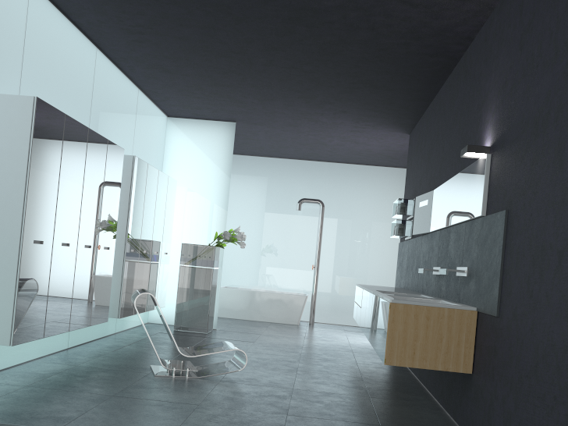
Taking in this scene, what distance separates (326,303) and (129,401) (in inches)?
414

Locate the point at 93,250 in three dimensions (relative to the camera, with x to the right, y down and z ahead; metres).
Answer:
(-2.21, 0.44, 7.94)

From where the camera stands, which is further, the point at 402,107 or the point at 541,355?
the point at 402,107

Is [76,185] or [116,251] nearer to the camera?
[76,185]

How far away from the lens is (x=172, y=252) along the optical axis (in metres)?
12.5

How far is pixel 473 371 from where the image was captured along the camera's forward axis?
5.77 meters

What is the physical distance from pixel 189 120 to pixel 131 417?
8080mm

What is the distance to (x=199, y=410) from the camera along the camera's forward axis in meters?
5.77

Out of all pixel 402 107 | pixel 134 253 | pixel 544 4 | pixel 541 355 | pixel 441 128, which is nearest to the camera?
pixel 541 355

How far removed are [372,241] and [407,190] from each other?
437 centimetres

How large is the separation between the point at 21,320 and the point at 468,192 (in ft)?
14.0

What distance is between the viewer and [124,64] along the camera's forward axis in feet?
30.9

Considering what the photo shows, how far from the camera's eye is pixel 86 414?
523 cm

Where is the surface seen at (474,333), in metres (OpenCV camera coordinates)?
(1.60, 1.01, 5.81)

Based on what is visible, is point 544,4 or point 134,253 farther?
point 134,253

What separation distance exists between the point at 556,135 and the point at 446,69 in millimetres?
4309

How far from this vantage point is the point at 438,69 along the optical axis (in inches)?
332

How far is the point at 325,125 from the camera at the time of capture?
12.2 meters

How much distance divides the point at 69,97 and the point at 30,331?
9.56 ft

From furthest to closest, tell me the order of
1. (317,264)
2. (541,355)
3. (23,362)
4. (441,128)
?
(317,264), (441,128), (23,362), (541,355)

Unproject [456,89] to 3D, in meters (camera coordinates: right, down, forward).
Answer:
(1.97, -1.40, 8.02)

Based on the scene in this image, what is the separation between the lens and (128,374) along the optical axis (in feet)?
23.2

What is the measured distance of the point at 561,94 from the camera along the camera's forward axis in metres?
4.29
